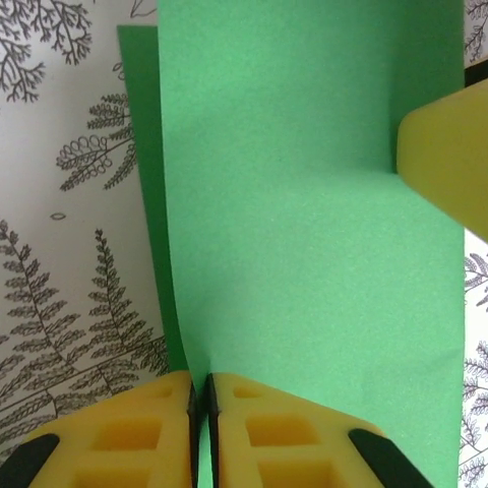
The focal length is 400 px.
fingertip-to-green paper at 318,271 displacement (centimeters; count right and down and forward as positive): +3, -2, +2
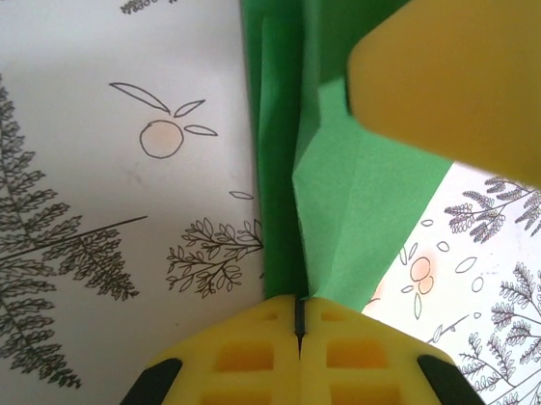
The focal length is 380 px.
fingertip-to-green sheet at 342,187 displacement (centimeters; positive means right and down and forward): +1, -3, +1
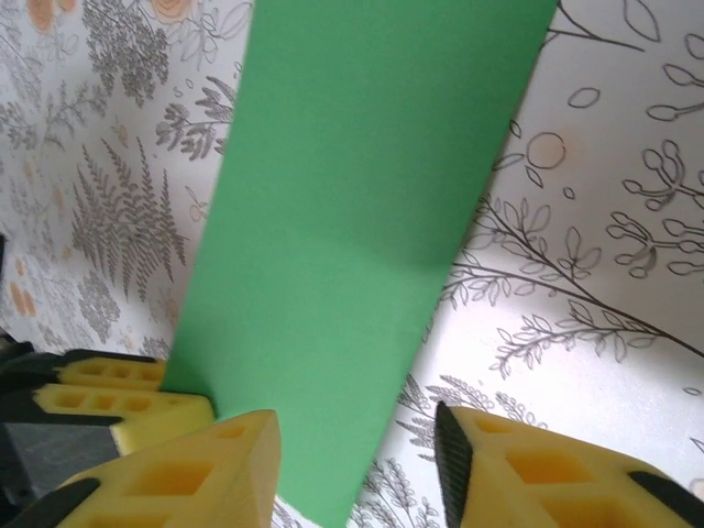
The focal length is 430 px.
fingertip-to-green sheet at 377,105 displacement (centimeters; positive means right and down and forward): +1, -6, +7
